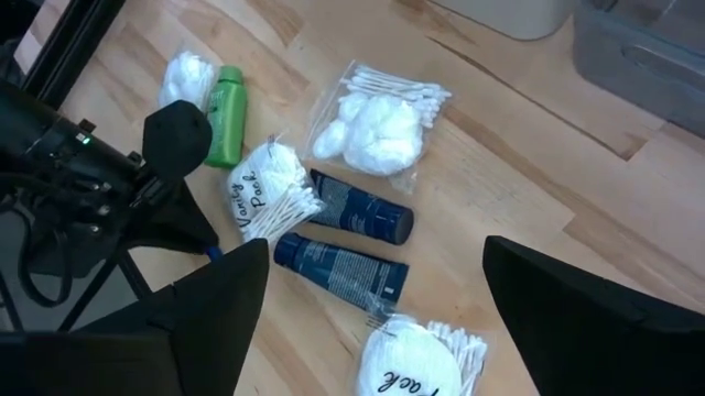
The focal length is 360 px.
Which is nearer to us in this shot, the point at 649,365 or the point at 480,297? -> point at 649,365
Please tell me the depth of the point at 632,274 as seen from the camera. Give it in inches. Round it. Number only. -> 8
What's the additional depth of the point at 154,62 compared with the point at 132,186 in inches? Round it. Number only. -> 6
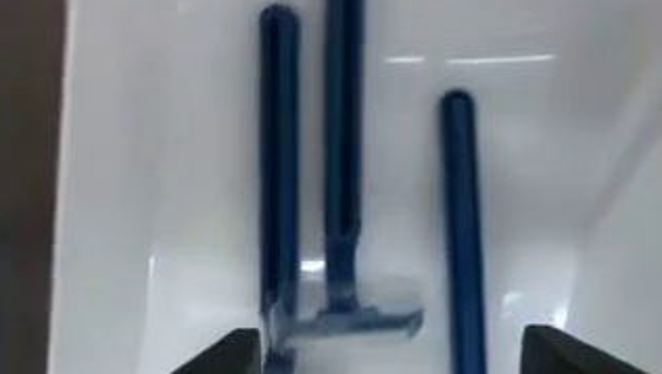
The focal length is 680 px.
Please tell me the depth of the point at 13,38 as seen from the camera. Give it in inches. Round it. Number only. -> 8
